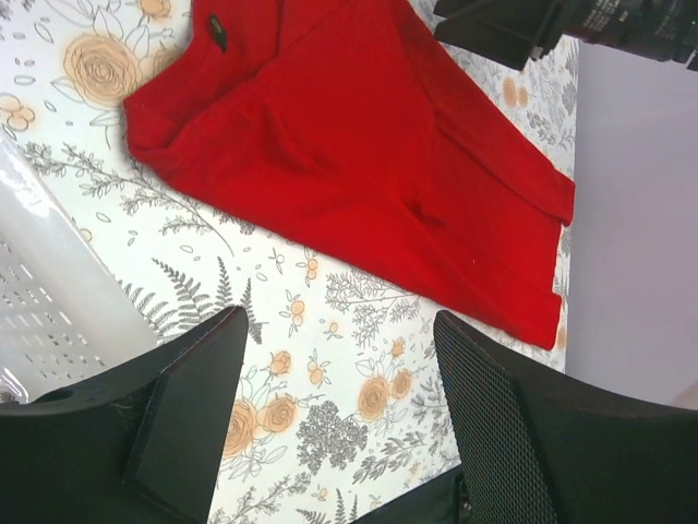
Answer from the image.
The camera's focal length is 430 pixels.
camera depth of the spot at pixel 288,459 (cm): 33.3
camera depth of the spot at pixel 615,102 (cm): 71.3
camera depth of the spot at pixel 576,202 (cm): 74.8
camera depth of the spot at pixel 600,168 (cm): 72.5
camera depth of the spot at pixel 283,230 (cm): 31.8
camera depth of the spot at pixel 657,222 (cm): 66.8
